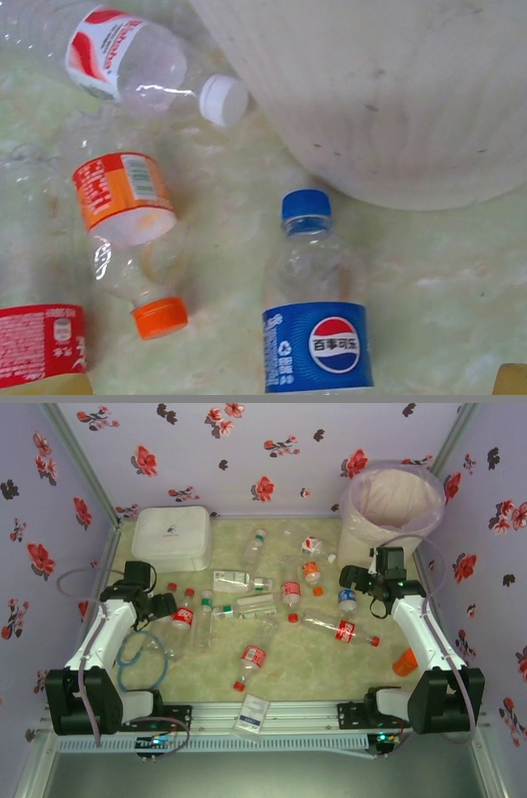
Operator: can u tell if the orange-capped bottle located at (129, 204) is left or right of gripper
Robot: Left.
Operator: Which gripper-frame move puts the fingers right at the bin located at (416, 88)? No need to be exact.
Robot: Right by 4 cm, then up by 6 cm, then forward by 5 cm.
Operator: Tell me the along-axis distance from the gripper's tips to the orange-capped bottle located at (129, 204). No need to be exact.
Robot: 15 cm.
